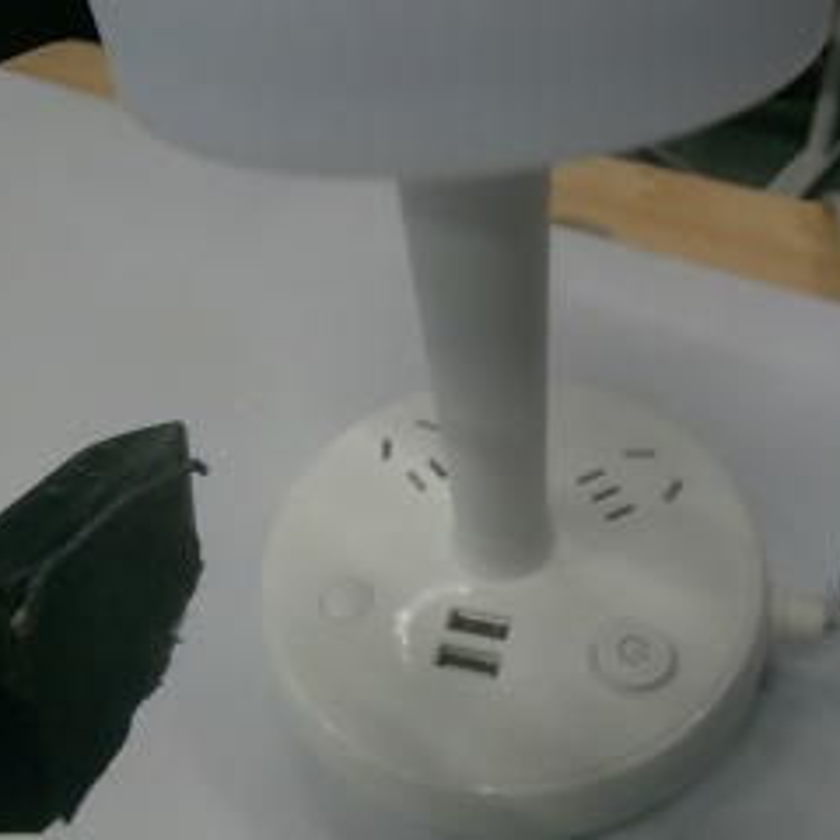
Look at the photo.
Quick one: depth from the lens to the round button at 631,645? Approximately 156 millimeters.
